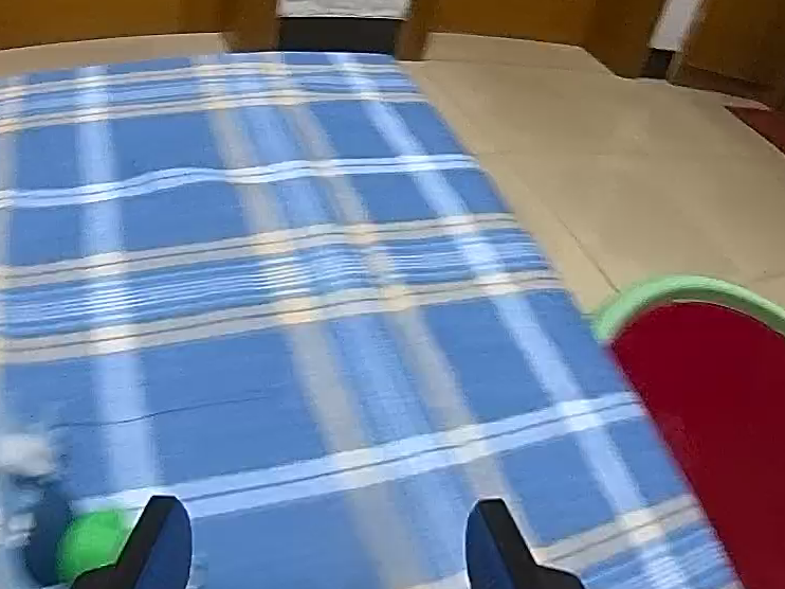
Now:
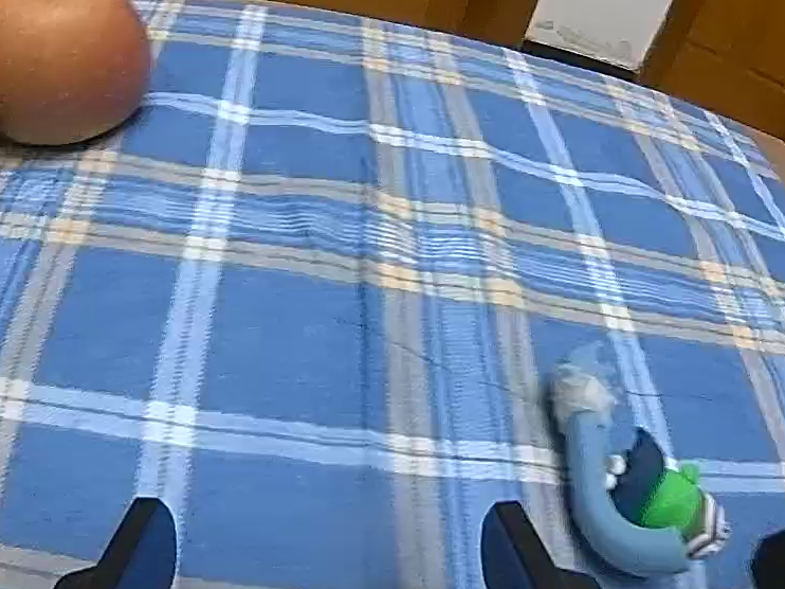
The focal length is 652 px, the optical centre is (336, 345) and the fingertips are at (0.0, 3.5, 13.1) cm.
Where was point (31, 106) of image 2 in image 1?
out of view
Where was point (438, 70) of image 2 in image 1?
out of view
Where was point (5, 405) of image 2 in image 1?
out of view
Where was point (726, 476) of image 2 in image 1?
[239, 491]
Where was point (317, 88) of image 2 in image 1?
out of view
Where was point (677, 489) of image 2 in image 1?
[92, 532]
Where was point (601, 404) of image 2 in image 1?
[24, 456]
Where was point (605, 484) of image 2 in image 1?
[10, 544]
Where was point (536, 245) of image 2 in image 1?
[38, 285]
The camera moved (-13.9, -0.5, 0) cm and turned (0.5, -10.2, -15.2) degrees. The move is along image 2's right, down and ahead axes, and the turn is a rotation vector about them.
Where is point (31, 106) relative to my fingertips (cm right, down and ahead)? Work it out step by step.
Match in image 1: out of view, so can't triangulate
Depth by eye ≈ 20.1 cm
Right of the camera ≈ -10.8 cm
Down from the camera ≈ -8.4 cm
Offset = (right, down, depth) - fingertips = (-10.8, -8.4, 20.1) - (0.0, 3.5, 13.1) = (-10.8, -11.9, 7.0) cm
Is that point where the fingertips would close? no
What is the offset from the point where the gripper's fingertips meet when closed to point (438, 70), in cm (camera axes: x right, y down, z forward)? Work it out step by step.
Match in image 1: out of view, so can't triangulate
Depth by eye ≈ 31.6 cm
Right of the camera ≈ 5.3 cm
Down from the camera ≈ -14.3 cm
Offset = (right, down, depth) - fingertips = (5.3, -14.3, 31.6) - (0.0, 3.5, 13.1) = (5.3, -17.8, 18.5) cm
Is that point where the fingertips would close? no
